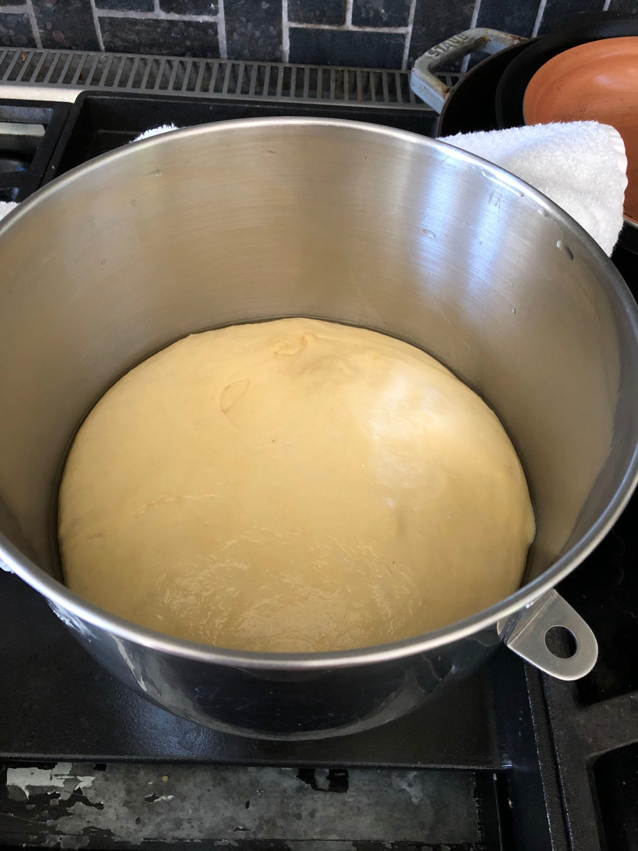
distance from camera to the white terry towel @ 563,169: 19 inches
the pot handle @ 453,52 camera distance: 22 inches
the pot handle @ 453,52 → the pale yellow dough @ 294,493 length: 12 inches
the dark brick-look tile @ 160,37 z-depth: 25 inches
the pale yellow dough @ 294,493 z-depth: 18 inches
the spot at pixel 517,531 range from camera: 18 inches
